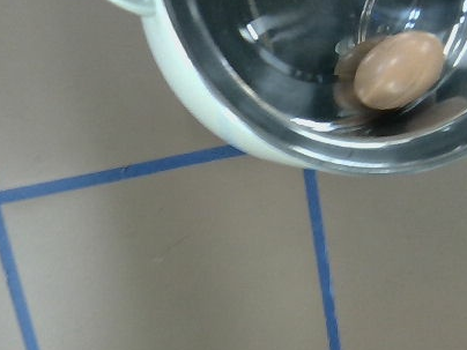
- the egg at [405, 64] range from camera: 0.33 m.
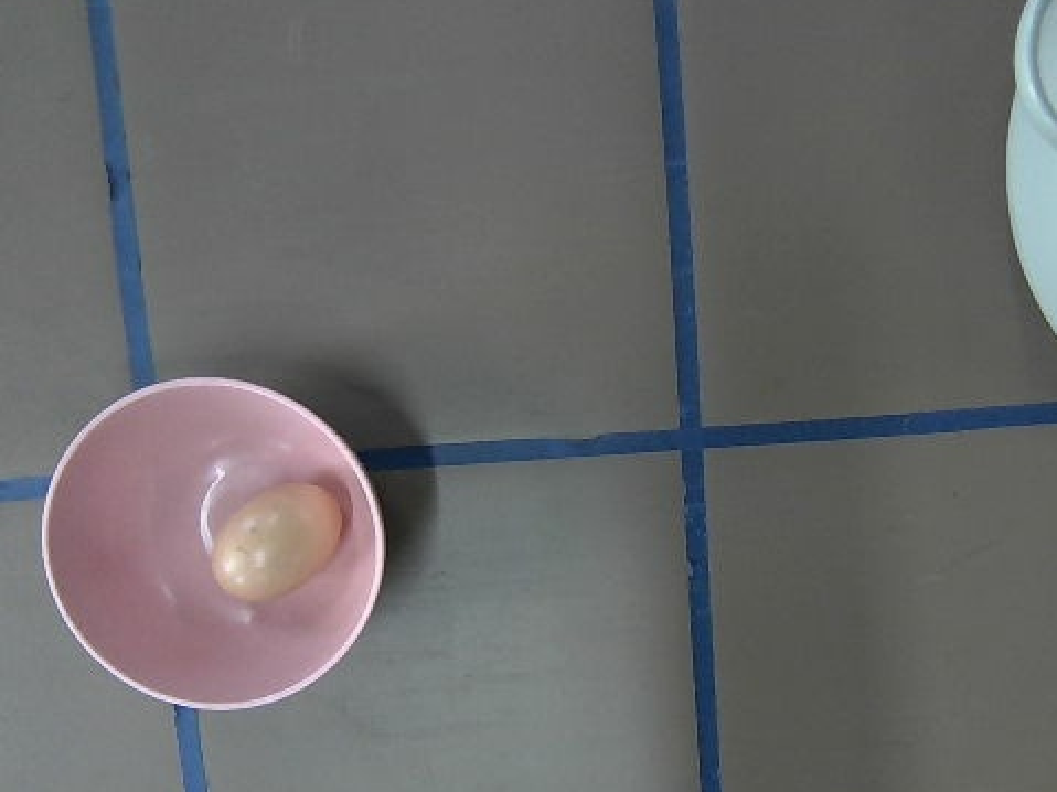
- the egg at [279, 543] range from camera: 0.44 m.
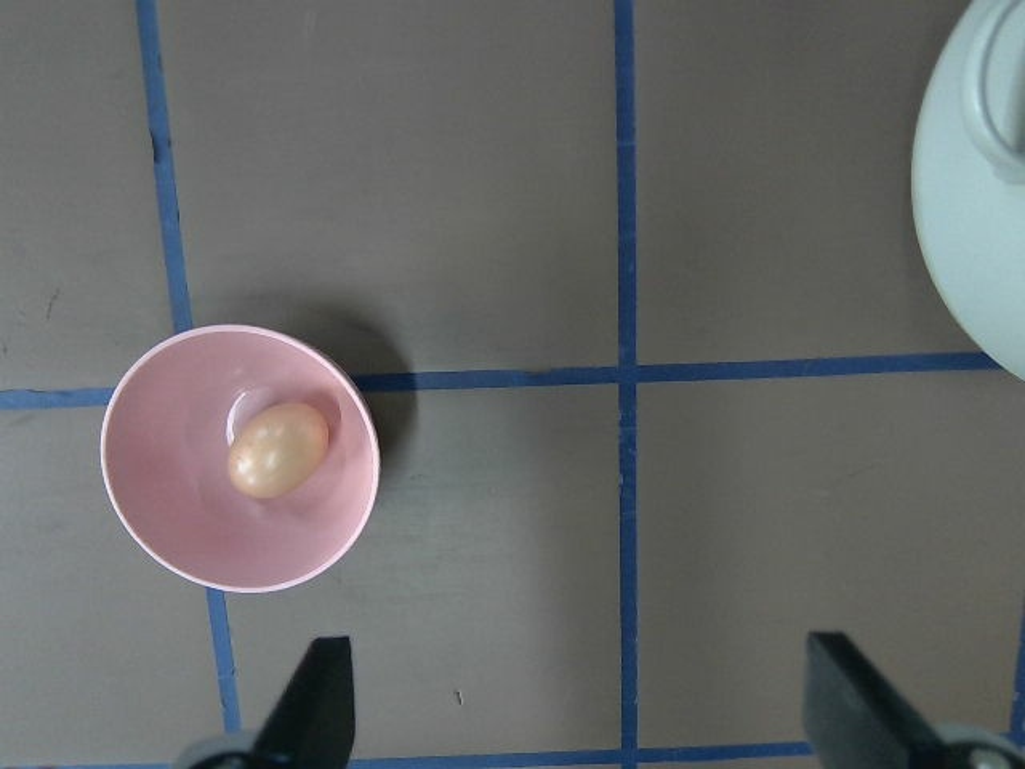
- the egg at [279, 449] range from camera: 0.39 m.
